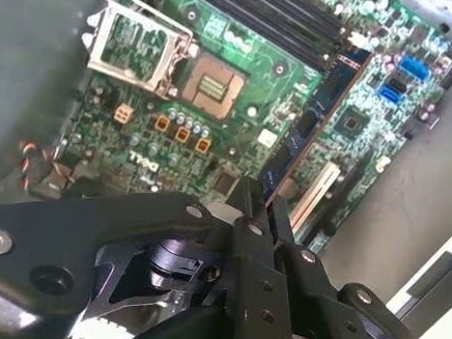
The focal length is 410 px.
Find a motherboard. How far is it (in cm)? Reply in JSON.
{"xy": [208, 62], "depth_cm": 30.7}
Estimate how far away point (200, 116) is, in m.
0.331
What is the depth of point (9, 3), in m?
0.179
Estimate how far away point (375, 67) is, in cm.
30.8
